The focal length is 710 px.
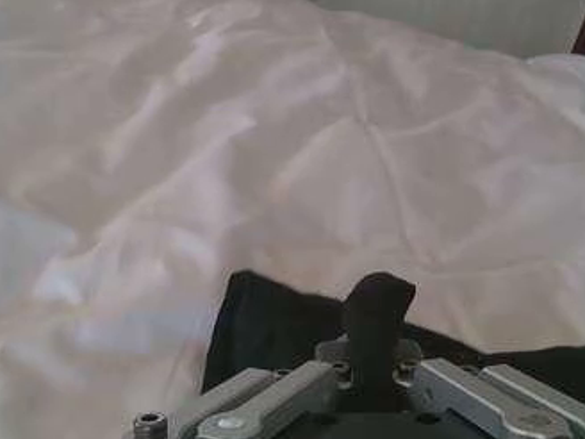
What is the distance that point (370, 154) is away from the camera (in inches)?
22.48

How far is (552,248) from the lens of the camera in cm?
51.0

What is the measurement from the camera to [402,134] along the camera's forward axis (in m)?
0.664

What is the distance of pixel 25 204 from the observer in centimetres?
38.5

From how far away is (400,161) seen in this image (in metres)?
0.575

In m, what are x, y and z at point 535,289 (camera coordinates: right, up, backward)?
(0.153, -0.044, -0.438)

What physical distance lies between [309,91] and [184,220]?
0.362 meters

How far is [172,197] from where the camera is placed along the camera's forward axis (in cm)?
42.7

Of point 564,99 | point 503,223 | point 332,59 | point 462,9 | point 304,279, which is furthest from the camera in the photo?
point 462,9

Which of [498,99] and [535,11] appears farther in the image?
[535,11]

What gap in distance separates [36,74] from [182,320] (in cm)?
32.7

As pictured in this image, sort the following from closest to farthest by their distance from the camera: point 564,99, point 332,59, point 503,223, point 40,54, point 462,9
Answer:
point 503,223, point 40,54, point 332,59, point 564,99, point 462,9

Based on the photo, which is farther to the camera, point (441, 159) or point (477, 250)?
point (441, 159)

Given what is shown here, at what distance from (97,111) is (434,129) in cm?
35.6

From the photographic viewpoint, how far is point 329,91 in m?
0.742

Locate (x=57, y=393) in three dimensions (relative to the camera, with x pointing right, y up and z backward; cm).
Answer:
(-8.4, -6.2, -26.0)

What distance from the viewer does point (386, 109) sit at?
2.437 ft

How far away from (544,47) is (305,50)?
3090mm

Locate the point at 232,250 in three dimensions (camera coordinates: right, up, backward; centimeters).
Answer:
(-3.0, -1.6, -36.6)

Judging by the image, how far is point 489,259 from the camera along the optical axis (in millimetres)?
466

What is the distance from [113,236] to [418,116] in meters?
0.477

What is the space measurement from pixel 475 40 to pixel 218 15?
282.0cm

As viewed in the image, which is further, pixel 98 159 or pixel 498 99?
pixel 498 99
